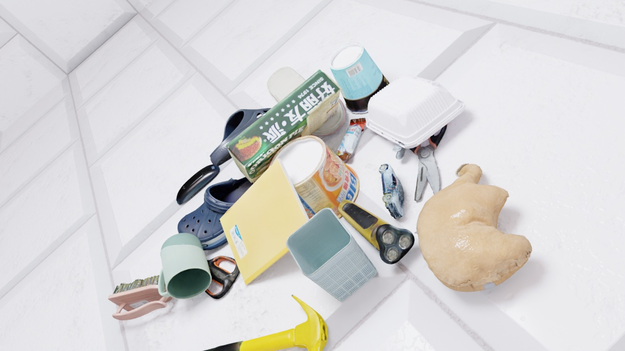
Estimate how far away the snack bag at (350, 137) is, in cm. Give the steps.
Edges: (361, 117), (342, 160)
Real size across the view ≈ 9.5 cm
Size in pixels = √((361 - 342)² + (160 - 117)²) = 47 px
Focal length ≈ 450 px
Distance = focal length · real size / size in pixels = 450 · 9.5 / 47 = 91.0 cm
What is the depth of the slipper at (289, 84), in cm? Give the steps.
Edges: (278, 69), (341, 128)
Real size across the view ≈ 20.0 cm
Size in pixels = √((341 - 278)² + (128 - 69)²) = 86 px
Distance = focal length · real size / size in pixels = 450 · 20.0 / 86 = 104.7 cm
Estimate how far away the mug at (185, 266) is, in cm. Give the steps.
Edges: (185, 233), (185, 298)
Real size across the view ≈ 12.7 cm
Size in pixels = 298 - 233 = 65 px
Distance = focal length · real size / size in pixels = 450 · 12.7 / 65 = 87.9 cm
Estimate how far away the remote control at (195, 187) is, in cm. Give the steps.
Edges: (176, 201), (218, 166)
Real size across the view ≈ 13.6 cm
Size in pixels = √((218 - 176)² + (201 - 166)²) = 55 px
Distance = focal length · real size / size in pixels = 450 · 13.6 / 55 = 111.3 cm
